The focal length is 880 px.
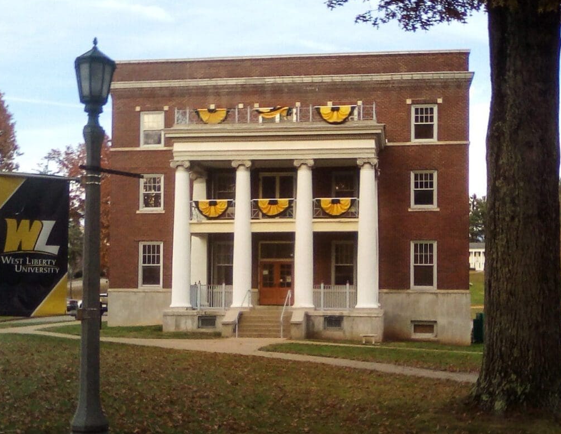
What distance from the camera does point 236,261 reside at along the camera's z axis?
3327cm

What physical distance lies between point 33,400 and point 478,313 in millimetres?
28391

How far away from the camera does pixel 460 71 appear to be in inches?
1414

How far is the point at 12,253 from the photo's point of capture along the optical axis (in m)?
9.55

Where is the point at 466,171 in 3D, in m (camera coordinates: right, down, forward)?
(7.63, -1.86, 36.07)

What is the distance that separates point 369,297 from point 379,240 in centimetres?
405

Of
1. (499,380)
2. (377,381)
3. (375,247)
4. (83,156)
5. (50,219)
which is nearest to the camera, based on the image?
(50,219)

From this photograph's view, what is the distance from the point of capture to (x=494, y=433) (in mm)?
10968

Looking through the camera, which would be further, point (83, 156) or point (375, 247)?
point (83, 156)

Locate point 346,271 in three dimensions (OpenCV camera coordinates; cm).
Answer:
(276, 227, 3664)

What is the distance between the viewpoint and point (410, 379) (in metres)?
18.6

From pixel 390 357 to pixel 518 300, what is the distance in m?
12.5

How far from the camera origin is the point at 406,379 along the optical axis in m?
18.5

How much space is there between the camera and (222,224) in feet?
113

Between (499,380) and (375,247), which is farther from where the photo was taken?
(375,247)

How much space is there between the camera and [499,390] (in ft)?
38.8

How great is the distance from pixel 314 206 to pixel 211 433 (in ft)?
78.1

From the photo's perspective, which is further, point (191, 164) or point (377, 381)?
point (191, 164)

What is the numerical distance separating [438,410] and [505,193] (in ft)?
10.5

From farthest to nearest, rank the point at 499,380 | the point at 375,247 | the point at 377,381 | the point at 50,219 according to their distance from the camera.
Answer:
the point at 375,247, the point at 377,381, the point at 499,380, the point at 50,219

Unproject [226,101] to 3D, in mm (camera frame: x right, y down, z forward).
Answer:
(-2317, -4921, 37425)

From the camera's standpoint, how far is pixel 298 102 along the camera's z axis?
3672 centimetres

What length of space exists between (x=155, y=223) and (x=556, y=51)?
27295 millimetres
